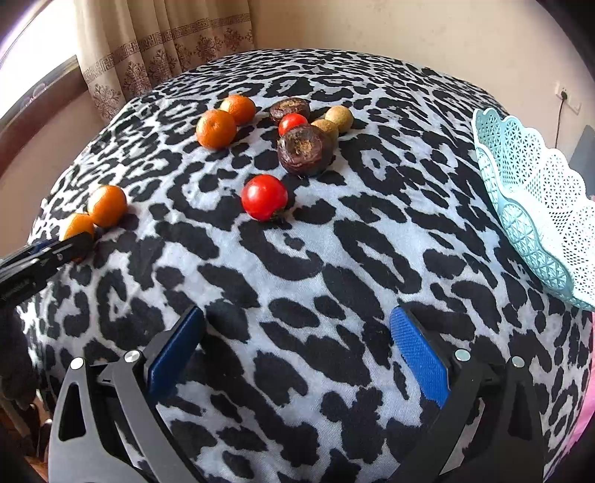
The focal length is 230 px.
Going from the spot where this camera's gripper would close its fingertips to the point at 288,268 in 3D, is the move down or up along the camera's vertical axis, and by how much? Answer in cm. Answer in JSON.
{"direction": "up", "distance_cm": 2.3}

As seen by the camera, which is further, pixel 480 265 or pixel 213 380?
pixel 480 265

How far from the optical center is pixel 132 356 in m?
0.060

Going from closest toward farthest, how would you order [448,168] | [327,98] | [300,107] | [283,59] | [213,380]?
[213,380] → [448,168] → [300,107] → [327,98] → [283,59]

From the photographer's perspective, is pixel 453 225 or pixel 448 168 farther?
pixel 448 168

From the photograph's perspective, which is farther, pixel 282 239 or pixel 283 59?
pixel 283 59

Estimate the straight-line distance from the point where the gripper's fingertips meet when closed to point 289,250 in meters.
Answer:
0.033

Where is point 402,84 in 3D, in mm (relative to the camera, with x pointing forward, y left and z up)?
(264, -169, 249)

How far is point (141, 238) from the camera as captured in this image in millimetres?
145

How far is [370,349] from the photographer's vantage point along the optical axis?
0.098 metres

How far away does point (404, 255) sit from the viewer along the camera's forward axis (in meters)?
0.126

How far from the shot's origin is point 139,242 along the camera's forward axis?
0.143 m

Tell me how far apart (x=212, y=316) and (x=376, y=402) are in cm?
9.3

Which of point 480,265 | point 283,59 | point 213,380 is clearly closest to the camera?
point 213,380

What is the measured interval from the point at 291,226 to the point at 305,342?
7.2 cm

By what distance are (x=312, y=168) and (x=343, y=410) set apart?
0.150m

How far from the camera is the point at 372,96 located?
0.235 meters

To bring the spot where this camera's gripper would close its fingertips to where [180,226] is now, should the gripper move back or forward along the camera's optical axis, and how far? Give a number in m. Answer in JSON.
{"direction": "forward", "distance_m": 0.019}

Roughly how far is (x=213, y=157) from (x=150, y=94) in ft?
1.073

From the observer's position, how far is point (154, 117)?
266 mm

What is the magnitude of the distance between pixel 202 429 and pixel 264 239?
115 millimetres

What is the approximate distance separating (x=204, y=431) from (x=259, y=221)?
0.129 meters

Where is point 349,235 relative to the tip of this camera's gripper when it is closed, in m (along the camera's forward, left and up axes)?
(0.007, -0.032, 0.042)

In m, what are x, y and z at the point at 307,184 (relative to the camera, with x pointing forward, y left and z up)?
(0.162, -0.009, 0.043)

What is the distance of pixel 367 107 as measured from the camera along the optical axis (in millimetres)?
221

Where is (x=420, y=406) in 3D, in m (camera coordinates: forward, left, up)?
(0.077, -0.061, -0.078)

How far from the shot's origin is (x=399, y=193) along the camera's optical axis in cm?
15.2
